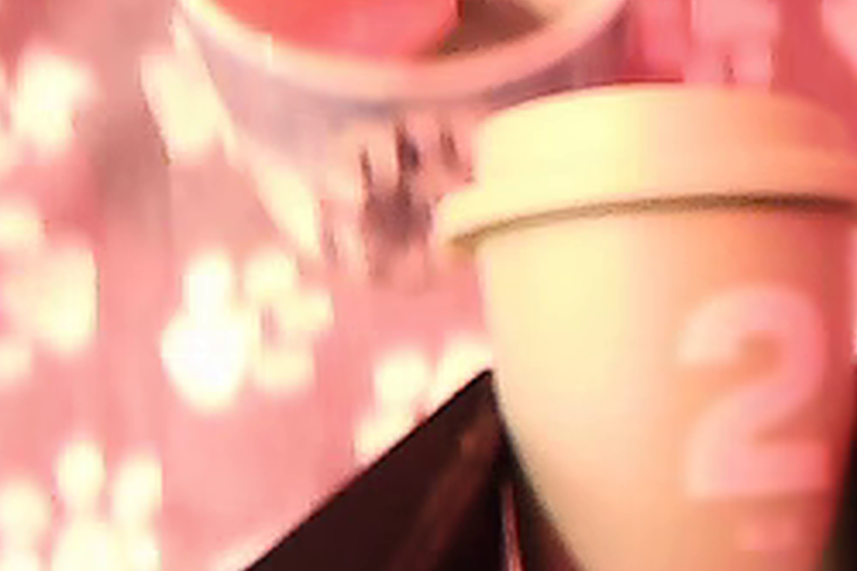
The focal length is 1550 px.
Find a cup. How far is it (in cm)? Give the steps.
Location: (659, 228)
Opposite edges: (497, 391), (851, 410)
Size in pixels = √((851 − 497)² + (410 − 391)²) = 355 px
True size ≈ 2.6 cm
Distance = focal length × true size / size in pixels = 1550 × 2.6 / 355 = 11.4 cm
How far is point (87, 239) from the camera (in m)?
0.300
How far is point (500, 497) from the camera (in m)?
0.115
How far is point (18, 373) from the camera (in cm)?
28.5
